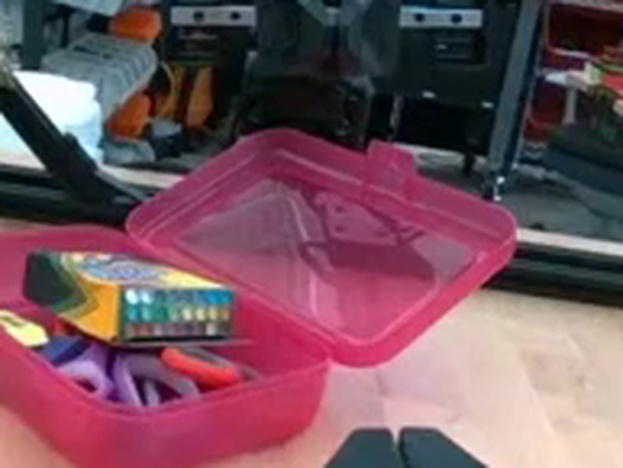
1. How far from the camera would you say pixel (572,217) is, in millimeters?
Around 3413 mm.
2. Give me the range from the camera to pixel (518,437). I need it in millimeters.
I'd say 540 mm.
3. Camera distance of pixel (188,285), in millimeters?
Around 519 mm.
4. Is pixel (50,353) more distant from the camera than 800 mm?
no
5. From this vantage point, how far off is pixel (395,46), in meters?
About 0.568 m from the camera.
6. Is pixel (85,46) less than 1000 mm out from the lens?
no
